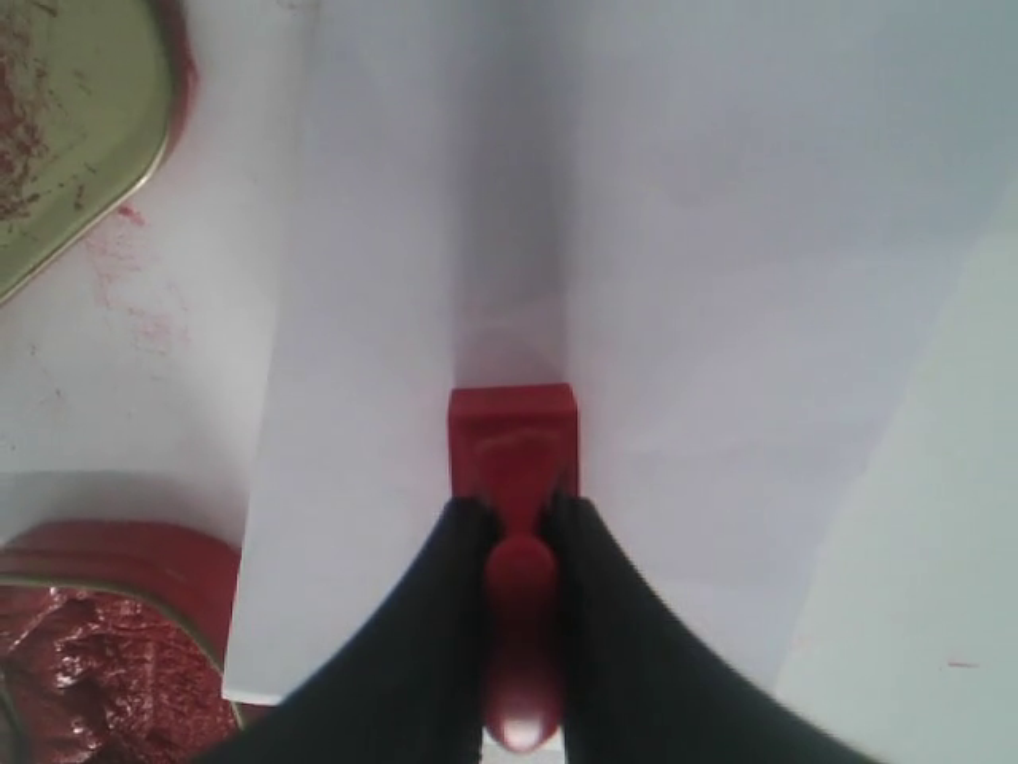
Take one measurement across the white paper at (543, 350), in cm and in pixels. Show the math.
True span ~ 12.0 cm
Edges: (275, 350), (916, 350)
Span in pixels = 916 - 275 = 641 px
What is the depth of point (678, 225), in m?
0.134
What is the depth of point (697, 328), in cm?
14.0
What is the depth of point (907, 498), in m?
0.142
